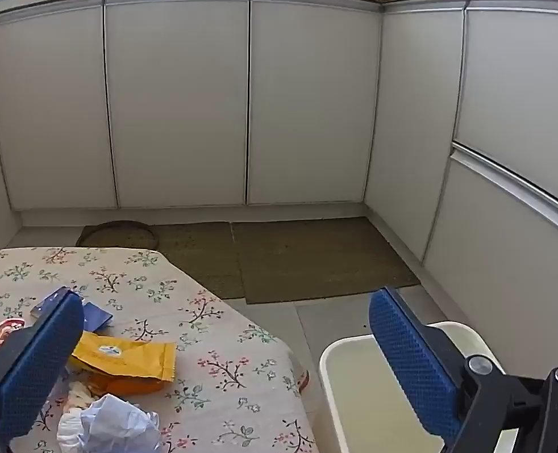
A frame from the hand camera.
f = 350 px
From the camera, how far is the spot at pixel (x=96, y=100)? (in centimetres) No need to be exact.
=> approx. 85 centimetres
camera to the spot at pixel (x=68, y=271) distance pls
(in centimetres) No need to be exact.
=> approx. 44 centimetres
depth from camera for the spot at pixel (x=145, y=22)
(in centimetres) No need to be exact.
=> approx. 78 centimetres
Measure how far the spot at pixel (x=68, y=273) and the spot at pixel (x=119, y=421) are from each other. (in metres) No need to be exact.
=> approx. 0.31 metres
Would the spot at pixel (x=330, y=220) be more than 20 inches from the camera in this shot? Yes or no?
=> yes
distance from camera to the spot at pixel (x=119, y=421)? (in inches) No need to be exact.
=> approx. 8 inches
